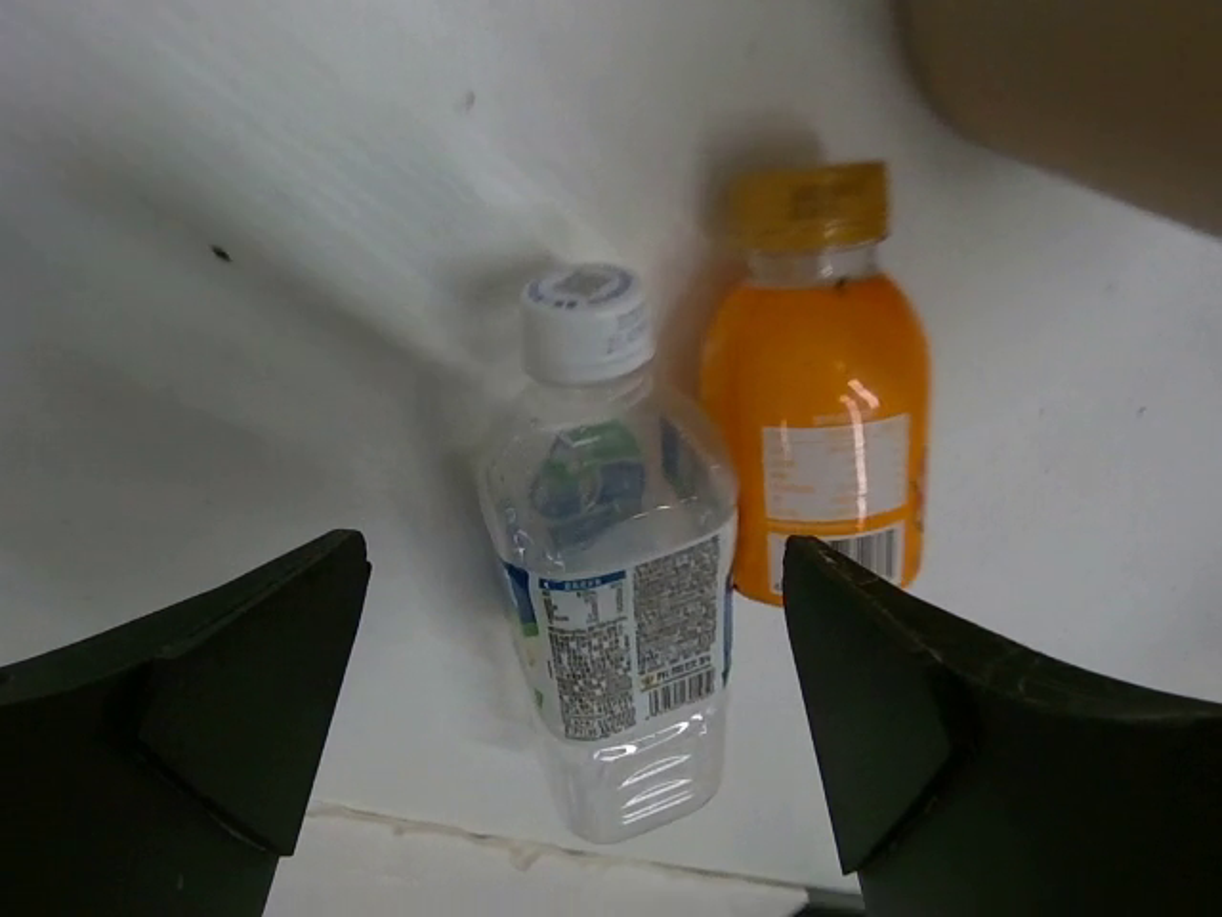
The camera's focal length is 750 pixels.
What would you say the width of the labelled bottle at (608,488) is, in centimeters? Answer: Around 6.1 centimeters.
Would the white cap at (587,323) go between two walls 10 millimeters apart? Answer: No.
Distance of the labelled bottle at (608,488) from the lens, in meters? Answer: Around 0.179 meters.
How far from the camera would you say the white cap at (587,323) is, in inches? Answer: Around 6.5 inches.
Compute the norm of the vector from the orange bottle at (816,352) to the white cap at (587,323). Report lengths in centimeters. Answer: Around 6.1 centimeters.
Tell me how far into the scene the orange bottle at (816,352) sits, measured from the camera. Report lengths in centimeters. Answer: Around 18.8 centimeters.
